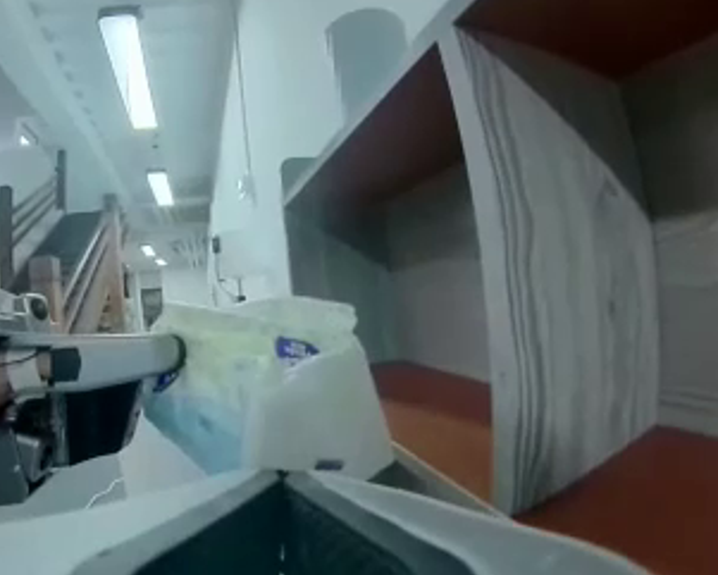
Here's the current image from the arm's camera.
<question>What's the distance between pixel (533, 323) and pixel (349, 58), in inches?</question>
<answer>10.5 in.</answer>
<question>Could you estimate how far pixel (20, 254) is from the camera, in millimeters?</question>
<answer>3189 mm.</answer>
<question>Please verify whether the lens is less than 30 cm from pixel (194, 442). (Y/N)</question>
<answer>Y.</answer>
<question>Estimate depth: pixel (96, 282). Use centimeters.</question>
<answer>290.8 cm.</answer>
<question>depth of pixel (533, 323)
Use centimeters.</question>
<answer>13.9 cm.</answer>
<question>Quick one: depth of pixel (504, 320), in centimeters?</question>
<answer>13.6 cm.</answer>
